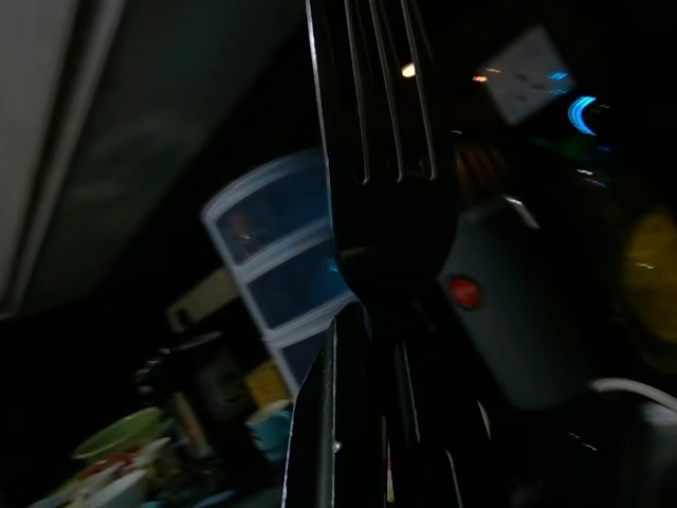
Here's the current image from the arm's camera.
The range from the camera to pixel column 569, row 359 is 45.2 cm.
The estimated depth of the metal fork seen at column 385, row 128 from the camera is 9.7 cm.
Pixel column 366, row 125 lies at roughly 9.7 cm from the camera.
The estimated depth of pixel column 43, row 74 from the camera is 53.0 cm.
Measured point to point, pixel column 117, row 189 and the metal fork seen at column 385, row 128 are 90.7 cm apart.
Pixel column 272, row 437 sits 72.9 cm from the camera.
Of pixel column 117, row 189 and pixel column 224, row 29, the one farther from the camera is pixel column 117, row 189.
